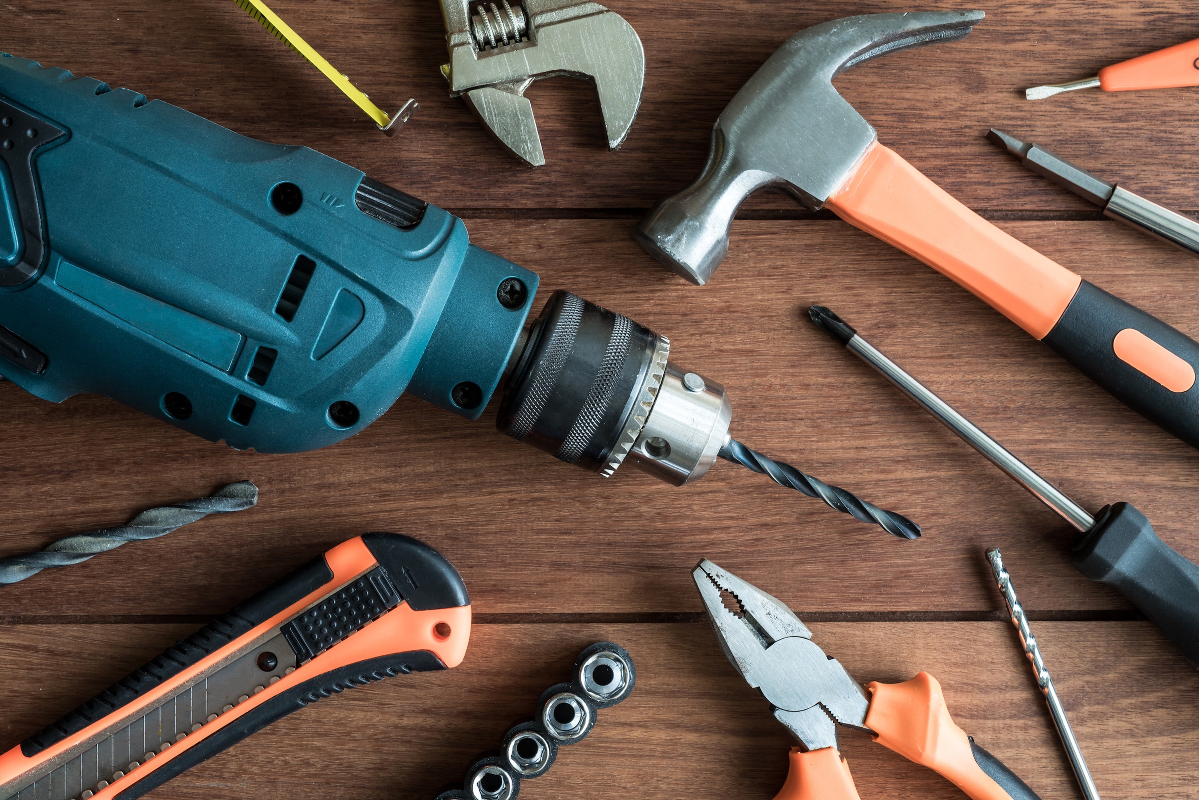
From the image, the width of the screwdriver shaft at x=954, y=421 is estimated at 0.005 m.
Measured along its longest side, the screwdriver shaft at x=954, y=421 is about 0.115 m.
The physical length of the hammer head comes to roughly 0.125 m.
